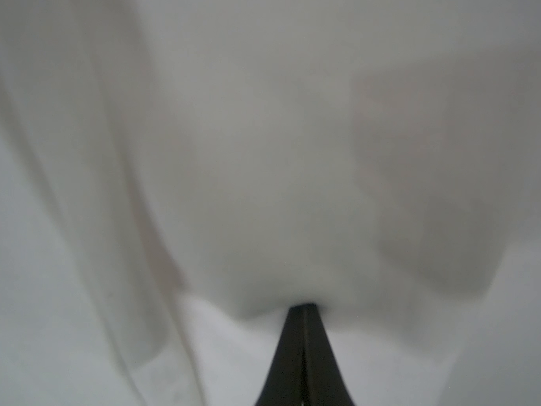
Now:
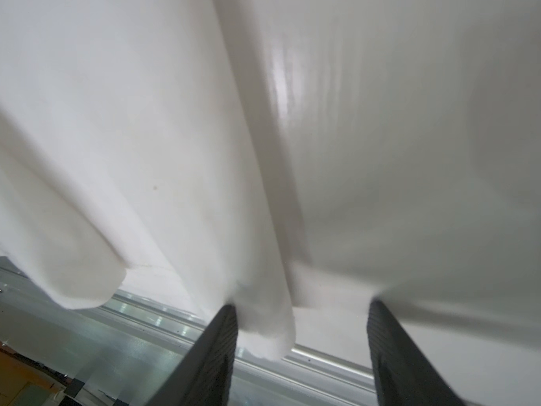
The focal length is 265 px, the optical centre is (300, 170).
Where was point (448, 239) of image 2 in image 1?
out of view
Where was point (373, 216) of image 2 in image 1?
out of view
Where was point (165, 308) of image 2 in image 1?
out of view
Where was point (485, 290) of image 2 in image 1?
out of view
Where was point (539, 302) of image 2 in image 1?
out of view
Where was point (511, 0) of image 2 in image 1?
out of view
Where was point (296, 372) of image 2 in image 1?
out of view
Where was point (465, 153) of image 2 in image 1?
out of view
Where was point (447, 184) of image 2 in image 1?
out of view
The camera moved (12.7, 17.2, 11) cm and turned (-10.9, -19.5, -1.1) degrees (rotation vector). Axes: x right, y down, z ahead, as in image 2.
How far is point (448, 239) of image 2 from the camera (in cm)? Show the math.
In image 1: out of view, so can't triangulate
Depth: about 7.4 cm
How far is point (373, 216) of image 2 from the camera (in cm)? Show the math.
In image 1: out of view, so can't triangulate
Depth: about 7.7 cm
